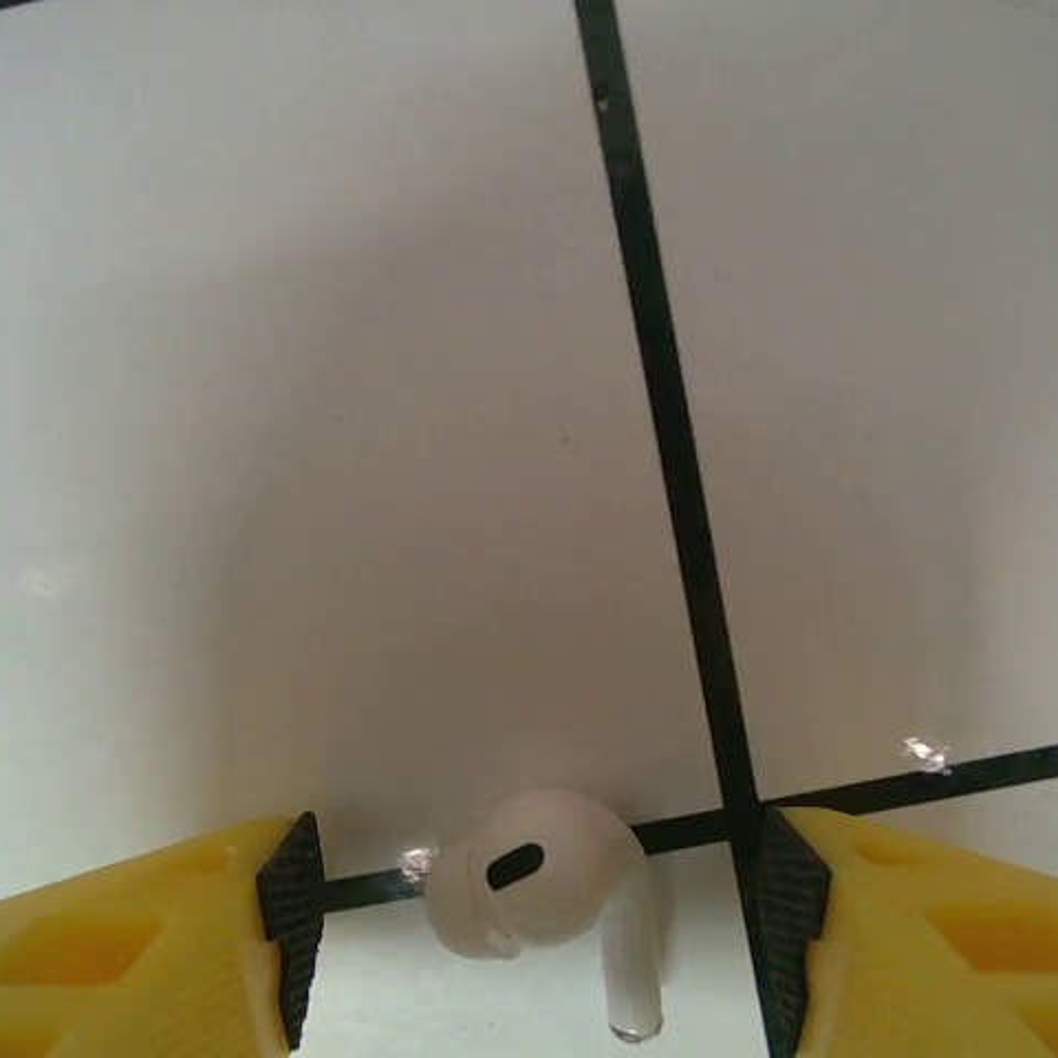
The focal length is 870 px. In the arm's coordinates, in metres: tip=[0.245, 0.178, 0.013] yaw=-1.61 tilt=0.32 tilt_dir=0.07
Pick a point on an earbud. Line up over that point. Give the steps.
Earbud: pixel (552, 869)
Going straight down, the gripper lands at: (538, 859)
Error right in the image ≈ 0.001 m
Error up in the image ≈ -0.002 m
Image right, in the arm's axes = (cos(yaw), sin(yaw)) = (cos(-1.61), sin(-1.61)) = (-0.039, -0.999)
Image up, in the arm's axes = (-sin(yaw), cos(yaw)) = (0.999, -0.039)
Move = error right * image right + error up * image up = 0.001 * (-0.039, -0.999) + (-0.002) * (0.999, -0.039) = (-0.002, -0.001) m
Target = tip + move = (0.245, 0.178) + (-0.002, -0.001) = (0.243, 0.177) m
Length of the move = sqrt((-0.002)^2 + (-0.001)^2) = 0.002 m
Lined up to begin with (within 0.02 m)? 0.002 < 0.02, so yes
